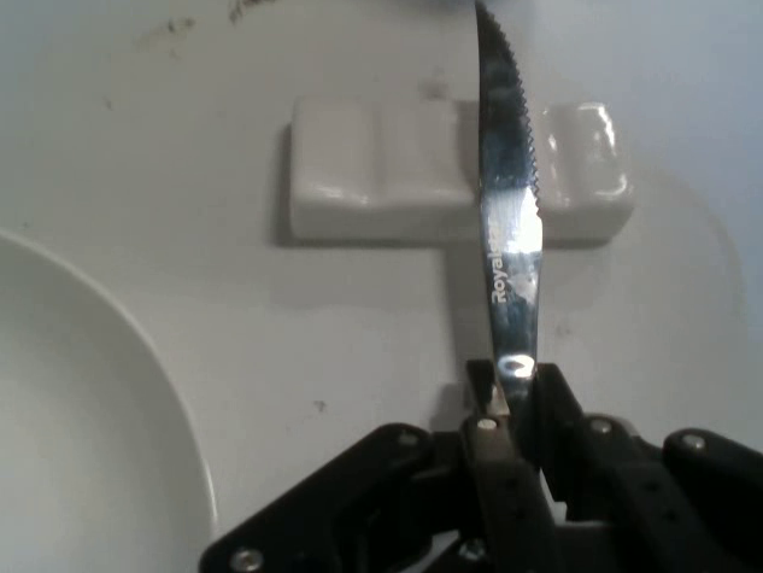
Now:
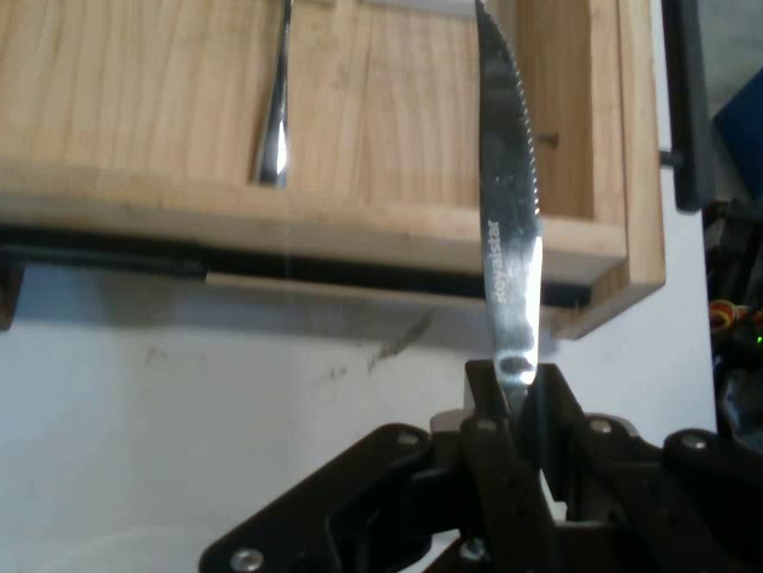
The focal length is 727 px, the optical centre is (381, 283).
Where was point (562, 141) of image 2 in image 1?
out of view
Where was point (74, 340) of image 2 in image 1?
out of view
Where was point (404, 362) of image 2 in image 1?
[289, 14]
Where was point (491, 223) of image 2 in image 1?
moved
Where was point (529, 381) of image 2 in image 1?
moved
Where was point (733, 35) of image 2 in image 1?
out of view
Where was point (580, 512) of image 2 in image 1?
on the gripper
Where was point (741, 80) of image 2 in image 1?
out of view
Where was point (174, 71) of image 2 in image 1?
out of view
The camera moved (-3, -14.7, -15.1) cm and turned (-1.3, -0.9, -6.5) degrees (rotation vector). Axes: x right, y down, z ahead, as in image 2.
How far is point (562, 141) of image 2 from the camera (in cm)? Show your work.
In image 1: out of view, so can't triangulate
Depth by eye ≈ 38.2 cm
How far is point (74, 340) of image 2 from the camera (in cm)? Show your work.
In image 1: out of view, so can't triangulate
Depth by eye ≈ 38.7 cm
